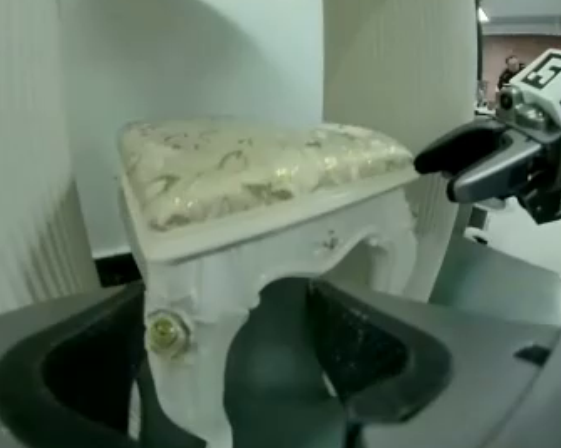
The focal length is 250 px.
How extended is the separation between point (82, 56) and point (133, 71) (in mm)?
111

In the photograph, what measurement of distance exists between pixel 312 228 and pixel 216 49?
54.7 centimetres

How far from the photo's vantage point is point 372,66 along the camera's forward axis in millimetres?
326

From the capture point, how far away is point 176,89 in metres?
0.480

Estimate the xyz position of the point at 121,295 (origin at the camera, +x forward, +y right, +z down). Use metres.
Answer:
(0.075, -0.051, 0.026)

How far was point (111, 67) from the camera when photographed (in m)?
0.375

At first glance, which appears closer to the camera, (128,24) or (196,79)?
(128,24)

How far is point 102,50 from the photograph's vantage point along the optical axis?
1.142 ft

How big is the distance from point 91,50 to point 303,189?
20.67 inches

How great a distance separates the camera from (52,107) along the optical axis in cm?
13.9

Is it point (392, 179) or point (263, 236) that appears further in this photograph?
point (392, 179)

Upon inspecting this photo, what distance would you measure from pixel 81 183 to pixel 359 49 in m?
0.599

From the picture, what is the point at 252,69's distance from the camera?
0.569m

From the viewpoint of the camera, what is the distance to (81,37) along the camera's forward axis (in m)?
0.309

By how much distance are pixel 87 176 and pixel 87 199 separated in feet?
0.181

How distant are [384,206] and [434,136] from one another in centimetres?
21.2

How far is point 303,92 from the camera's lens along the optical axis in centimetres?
69.9

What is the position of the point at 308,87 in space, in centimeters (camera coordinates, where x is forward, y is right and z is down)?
(70.0, 9.9, -41.0)

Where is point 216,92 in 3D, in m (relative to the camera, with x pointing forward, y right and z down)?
(0.542, -0.150, -0.317)

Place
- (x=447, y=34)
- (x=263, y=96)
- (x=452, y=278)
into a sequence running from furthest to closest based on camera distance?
(x=452, y=278)
(x=263, y=96)
(x=447, y=34)

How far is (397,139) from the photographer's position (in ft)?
1.192

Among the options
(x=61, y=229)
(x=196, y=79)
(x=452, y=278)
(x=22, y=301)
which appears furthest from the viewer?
(x=452, y=278)

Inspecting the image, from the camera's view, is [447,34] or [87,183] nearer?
[447,34]
